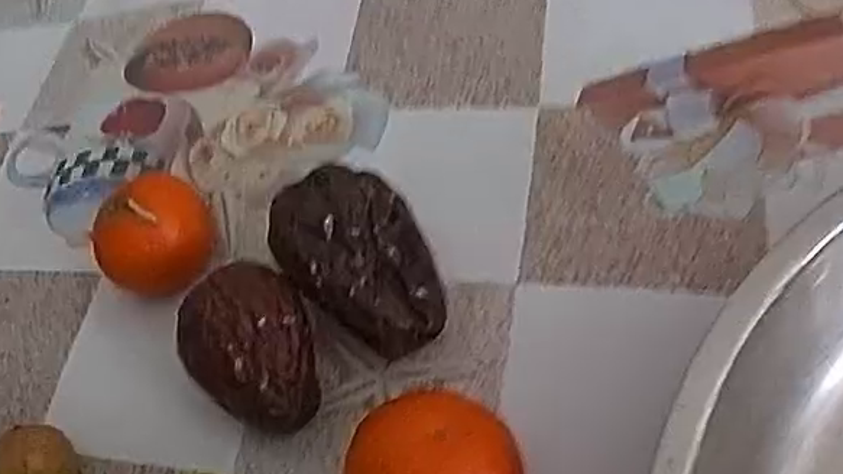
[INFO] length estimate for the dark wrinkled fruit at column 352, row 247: 0.05 meters
